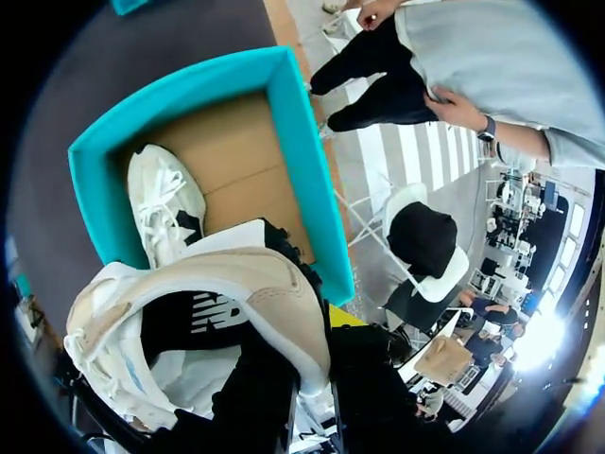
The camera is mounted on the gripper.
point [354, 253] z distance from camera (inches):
59.9
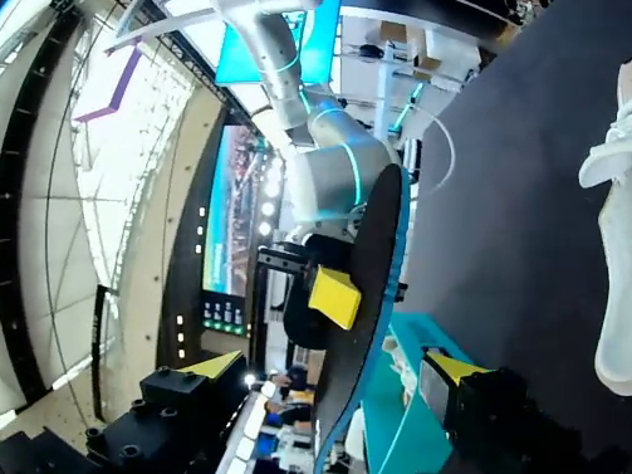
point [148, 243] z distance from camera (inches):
197.4
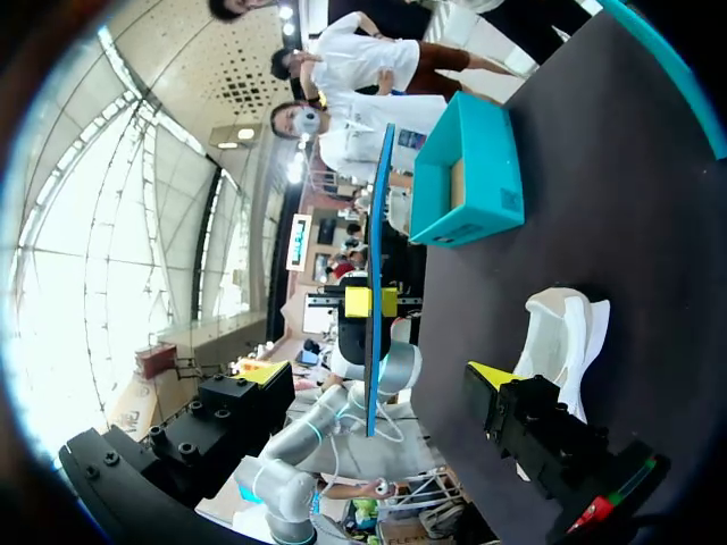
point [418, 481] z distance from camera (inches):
64.2
